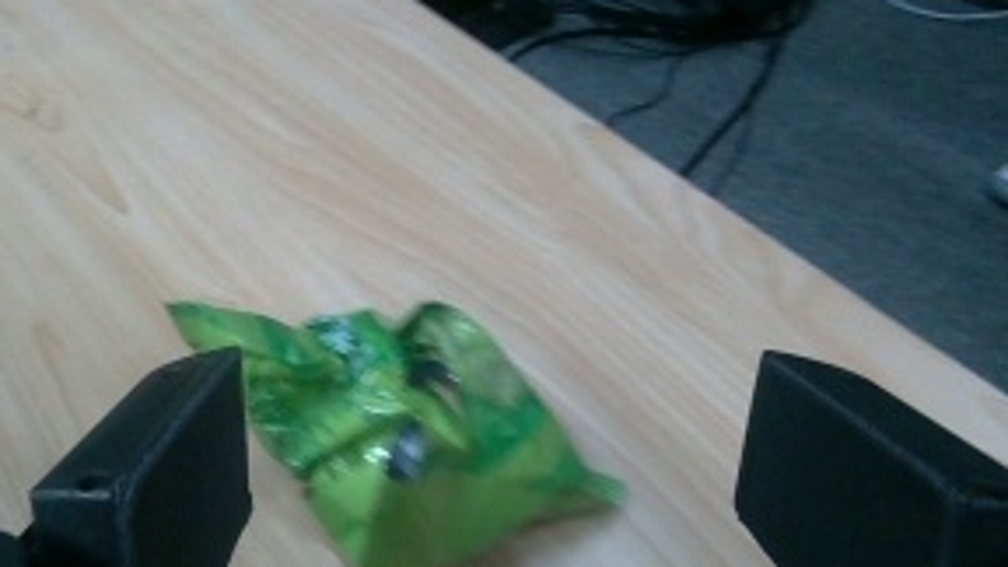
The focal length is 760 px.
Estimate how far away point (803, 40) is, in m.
1.422
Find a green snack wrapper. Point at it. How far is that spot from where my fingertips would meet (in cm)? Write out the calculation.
Where the fingertips would meet: at (478, 411), depth ≈ 11.2 cm
Green snack wrapper: at (365, 421), depth ≈ 22.1 cm
Ahead = object depth - fingertip depth = 22.1 - 11.2 = 10.9 cm
Right of the fingertips ≈ -2.4 cm
Down from the fingertips ≈ 0.9 cm
Straight-line distance = sqrt(ahead^2 + right^2 + down^2) = sqrt(10.9^2 + (-2.4)^2 + 0.9^2) = 11.2 cm
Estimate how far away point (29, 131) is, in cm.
35.5
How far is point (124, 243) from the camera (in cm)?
31.3
